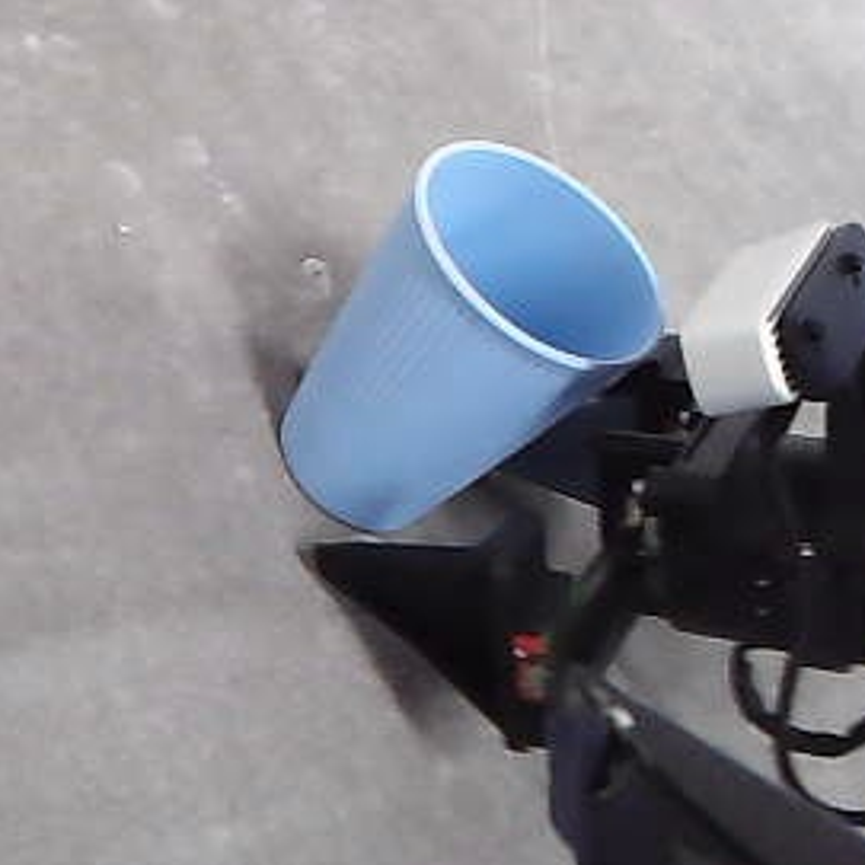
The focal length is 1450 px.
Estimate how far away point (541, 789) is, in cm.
43.7
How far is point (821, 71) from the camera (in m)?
0.840
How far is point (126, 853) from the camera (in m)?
0.364
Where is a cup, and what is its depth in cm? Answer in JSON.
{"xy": [458, 346], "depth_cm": 38.8}
